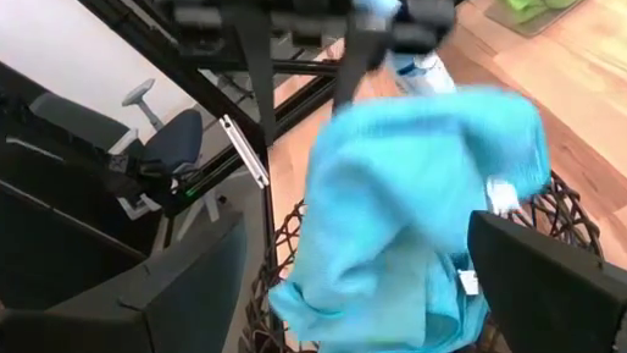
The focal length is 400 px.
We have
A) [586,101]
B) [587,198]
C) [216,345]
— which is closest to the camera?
[216,345]

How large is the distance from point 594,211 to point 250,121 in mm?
575

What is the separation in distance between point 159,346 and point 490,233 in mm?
74

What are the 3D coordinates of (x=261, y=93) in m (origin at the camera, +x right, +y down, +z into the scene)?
(-0.032, -0.051, 0.243)

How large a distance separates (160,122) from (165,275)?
8.412 feet

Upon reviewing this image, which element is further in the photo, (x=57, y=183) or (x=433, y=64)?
(x=57, y=183)

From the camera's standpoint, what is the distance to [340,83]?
247 millimetres

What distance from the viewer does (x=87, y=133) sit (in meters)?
1.938

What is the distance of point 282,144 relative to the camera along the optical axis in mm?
757

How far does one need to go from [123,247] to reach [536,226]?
2.544 meters

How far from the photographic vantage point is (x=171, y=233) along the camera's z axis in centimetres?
263.4

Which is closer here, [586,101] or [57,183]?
[586,101]

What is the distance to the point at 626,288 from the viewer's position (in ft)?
0.208

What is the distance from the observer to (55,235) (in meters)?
2.161

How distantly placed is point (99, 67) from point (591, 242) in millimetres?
3036

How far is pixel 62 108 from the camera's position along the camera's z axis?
6.719 ft

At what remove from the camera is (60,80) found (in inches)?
102.30

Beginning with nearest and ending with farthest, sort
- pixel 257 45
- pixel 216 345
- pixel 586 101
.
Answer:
pixel 216 345
pixel 257 45
pixel 586 101

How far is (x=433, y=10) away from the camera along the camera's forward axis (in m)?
0.236

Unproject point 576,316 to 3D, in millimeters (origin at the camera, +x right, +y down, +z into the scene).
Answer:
(45, 24, 67)

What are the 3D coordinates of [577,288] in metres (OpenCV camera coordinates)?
(0.045, 0.019, 0.067)

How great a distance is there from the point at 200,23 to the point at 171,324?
0.719ft
